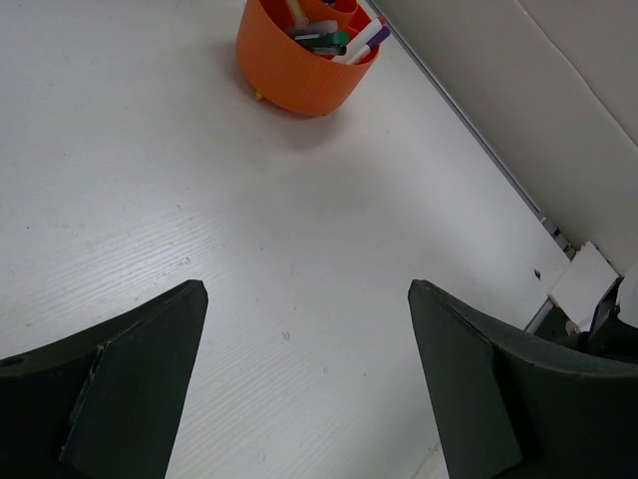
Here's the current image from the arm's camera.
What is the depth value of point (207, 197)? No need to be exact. 0.36 meters
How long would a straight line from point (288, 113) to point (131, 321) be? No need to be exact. 0.40 meters
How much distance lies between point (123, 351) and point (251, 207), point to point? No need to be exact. 0.30 meters
